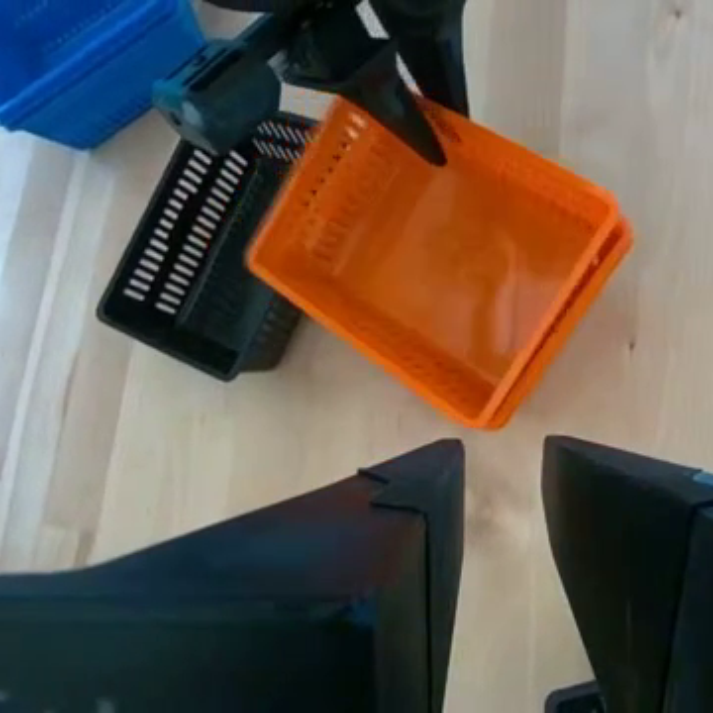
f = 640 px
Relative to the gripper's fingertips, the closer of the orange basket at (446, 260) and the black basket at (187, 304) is the orange basket.
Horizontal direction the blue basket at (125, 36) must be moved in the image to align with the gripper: right.
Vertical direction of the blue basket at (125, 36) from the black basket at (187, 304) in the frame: up
